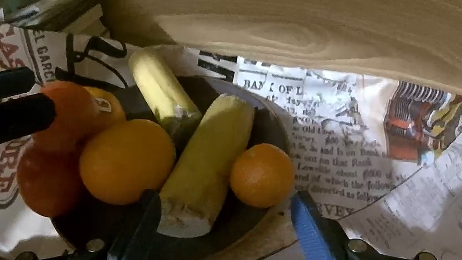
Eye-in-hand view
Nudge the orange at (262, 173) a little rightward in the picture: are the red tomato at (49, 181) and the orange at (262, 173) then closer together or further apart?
further apart
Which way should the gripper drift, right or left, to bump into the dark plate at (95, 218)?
left
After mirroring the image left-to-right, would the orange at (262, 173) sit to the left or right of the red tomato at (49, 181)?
left
